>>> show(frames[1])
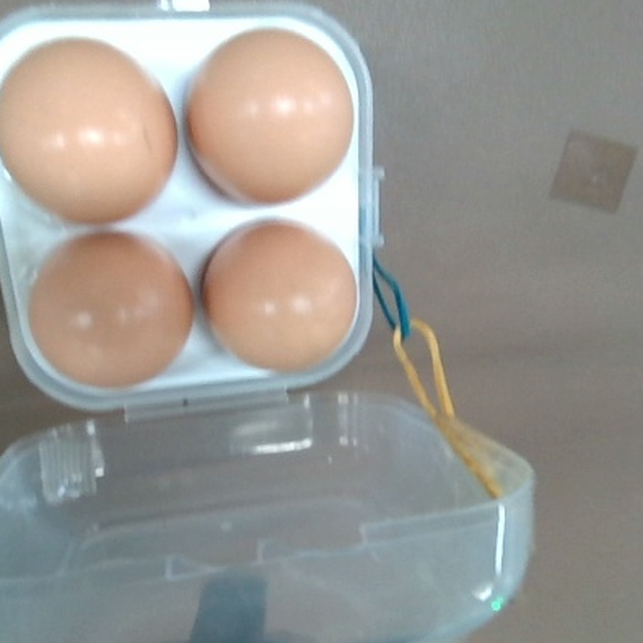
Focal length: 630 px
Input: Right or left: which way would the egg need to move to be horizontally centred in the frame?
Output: Right.
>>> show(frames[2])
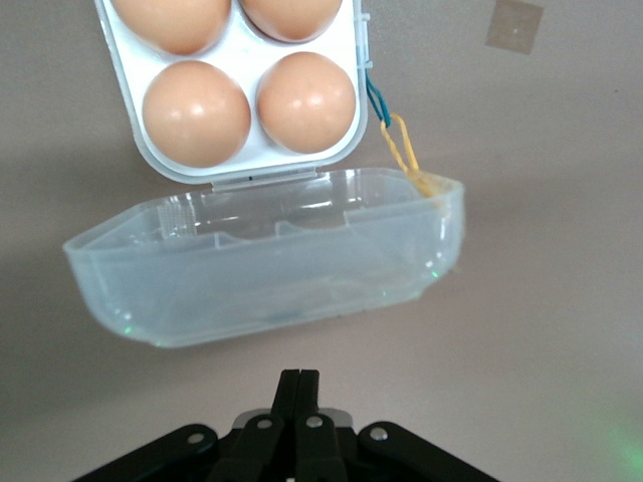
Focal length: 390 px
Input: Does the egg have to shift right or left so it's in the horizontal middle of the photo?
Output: Right.
